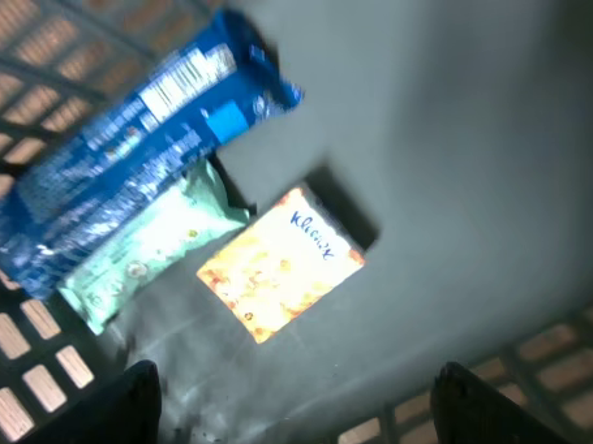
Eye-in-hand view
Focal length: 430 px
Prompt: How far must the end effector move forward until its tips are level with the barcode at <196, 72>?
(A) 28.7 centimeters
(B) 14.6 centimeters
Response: (B)

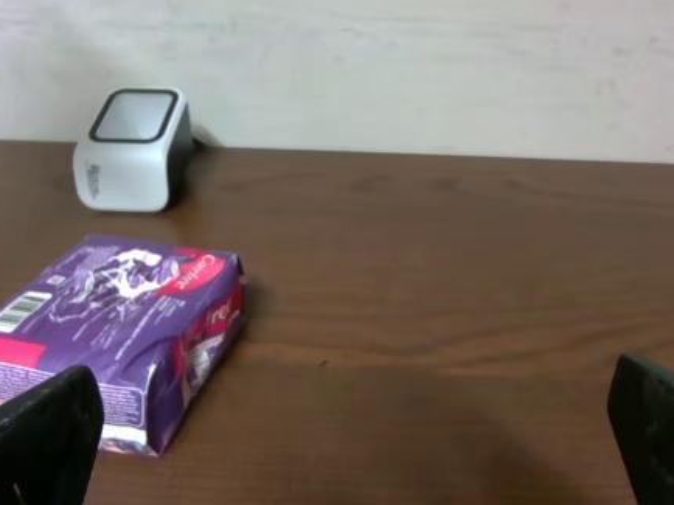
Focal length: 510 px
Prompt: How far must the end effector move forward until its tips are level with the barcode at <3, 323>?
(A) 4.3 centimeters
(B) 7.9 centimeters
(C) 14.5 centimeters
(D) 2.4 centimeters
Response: (C)

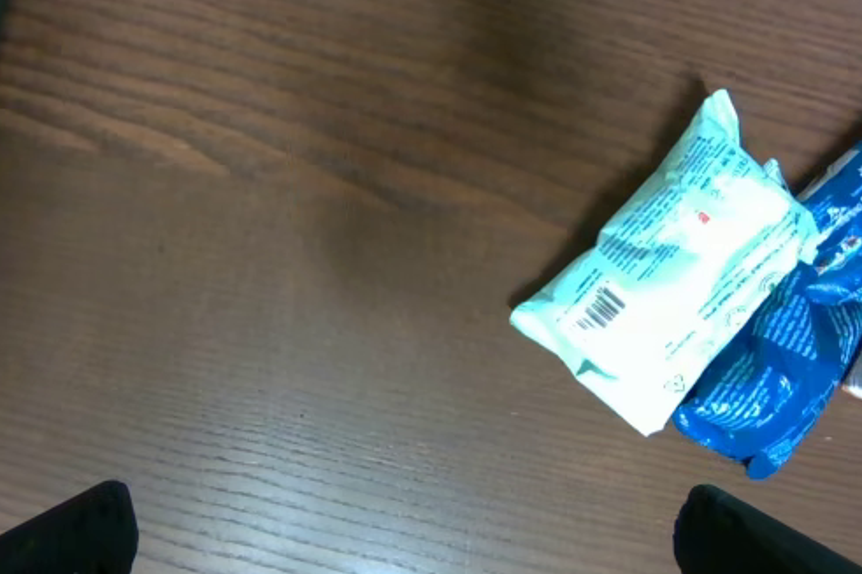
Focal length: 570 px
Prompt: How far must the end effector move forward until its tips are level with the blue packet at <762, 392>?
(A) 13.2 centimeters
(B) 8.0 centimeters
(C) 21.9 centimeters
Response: (A)

